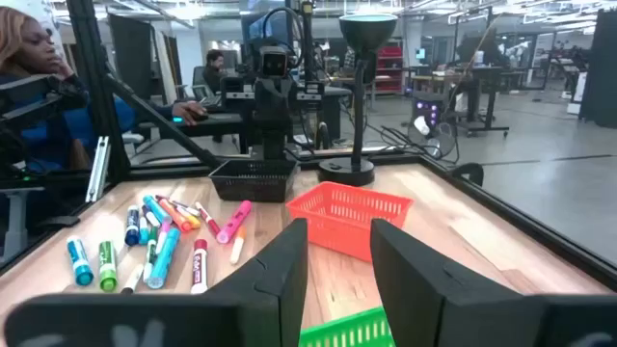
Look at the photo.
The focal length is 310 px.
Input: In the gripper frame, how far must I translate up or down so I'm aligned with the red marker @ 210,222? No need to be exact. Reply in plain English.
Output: The up/down move of the end effector in its own frame that lines it up with the red marker @ 210,222 is 193 mm down.
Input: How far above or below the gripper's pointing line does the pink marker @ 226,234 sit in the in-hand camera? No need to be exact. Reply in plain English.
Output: 187 mm down relative to the gripper axis.
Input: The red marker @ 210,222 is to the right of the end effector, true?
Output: No
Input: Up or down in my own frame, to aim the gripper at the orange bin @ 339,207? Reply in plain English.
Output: For pointing at the orange bin @ 339,207, the required vertical shift in gripper coordinates is down.
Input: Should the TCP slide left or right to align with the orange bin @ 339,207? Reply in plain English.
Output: Confirmed: right.
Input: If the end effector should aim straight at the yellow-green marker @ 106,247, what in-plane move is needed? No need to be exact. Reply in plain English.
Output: Just 287 mm to the left and 184 mm down.
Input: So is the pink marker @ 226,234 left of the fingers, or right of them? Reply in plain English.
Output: I'm going with left.
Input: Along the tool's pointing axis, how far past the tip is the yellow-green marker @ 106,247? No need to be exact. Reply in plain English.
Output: 263 mm more.
